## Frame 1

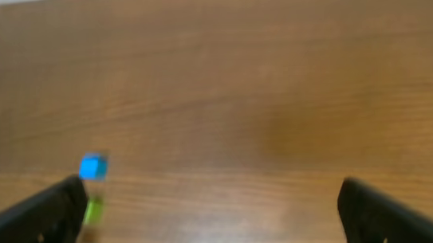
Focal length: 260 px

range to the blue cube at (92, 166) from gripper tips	325 millimeters
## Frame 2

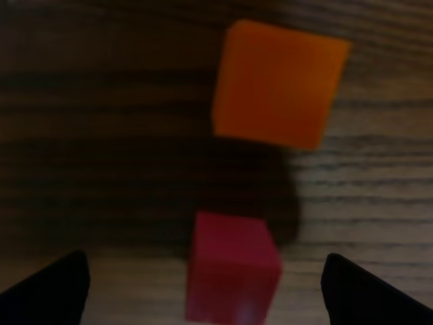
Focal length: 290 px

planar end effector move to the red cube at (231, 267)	Right: 9 millimeters; up: 12 millimeters
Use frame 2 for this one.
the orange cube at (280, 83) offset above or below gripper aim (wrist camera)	Up: 62 millimeters
